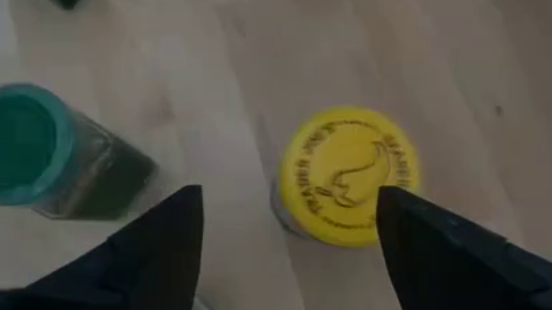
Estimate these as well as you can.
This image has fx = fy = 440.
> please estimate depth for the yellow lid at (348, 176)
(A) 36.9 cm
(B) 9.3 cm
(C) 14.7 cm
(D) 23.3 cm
(C)
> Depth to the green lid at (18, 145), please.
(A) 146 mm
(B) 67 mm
(A)
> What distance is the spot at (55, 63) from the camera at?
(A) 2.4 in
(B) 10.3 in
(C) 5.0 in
(B)
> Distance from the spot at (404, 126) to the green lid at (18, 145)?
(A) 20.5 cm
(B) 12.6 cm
(A)
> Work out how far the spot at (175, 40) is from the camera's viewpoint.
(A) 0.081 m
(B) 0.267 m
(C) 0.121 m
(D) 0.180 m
(B)
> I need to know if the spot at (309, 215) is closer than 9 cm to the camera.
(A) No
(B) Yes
(A)
